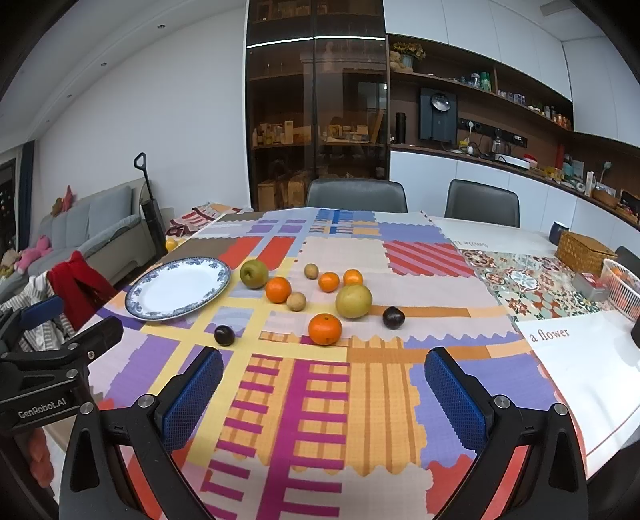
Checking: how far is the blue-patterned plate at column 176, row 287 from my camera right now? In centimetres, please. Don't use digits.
Forty-one centimetres.

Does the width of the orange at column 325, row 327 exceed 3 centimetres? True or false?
True.

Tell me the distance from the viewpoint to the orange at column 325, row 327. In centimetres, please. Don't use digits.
Twenty-nine centimetres.

